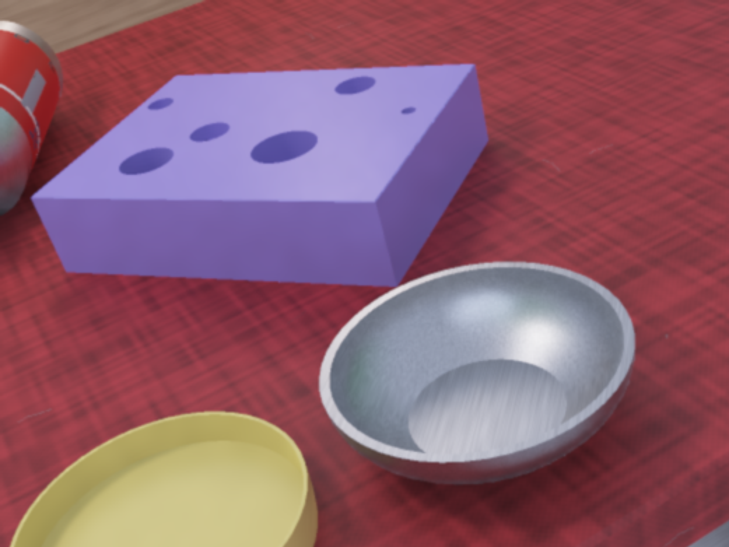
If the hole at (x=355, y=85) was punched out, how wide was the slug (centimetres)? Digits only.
2
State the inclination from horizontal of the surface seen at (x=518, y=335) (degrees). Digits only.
34
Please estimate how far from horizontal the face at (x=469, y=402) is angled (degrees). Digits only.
0
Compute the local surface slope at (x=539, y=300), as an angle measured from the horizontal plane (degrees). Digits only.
58
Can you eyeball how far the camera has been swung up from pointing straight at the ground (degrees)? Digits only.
59
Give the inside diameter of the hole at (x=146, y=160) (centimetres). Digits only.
3
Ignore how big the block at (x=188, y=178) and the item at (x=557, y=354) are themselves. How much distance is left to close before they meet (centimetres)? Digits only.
4
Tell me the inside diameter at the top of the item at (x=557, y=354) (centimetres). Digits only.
10
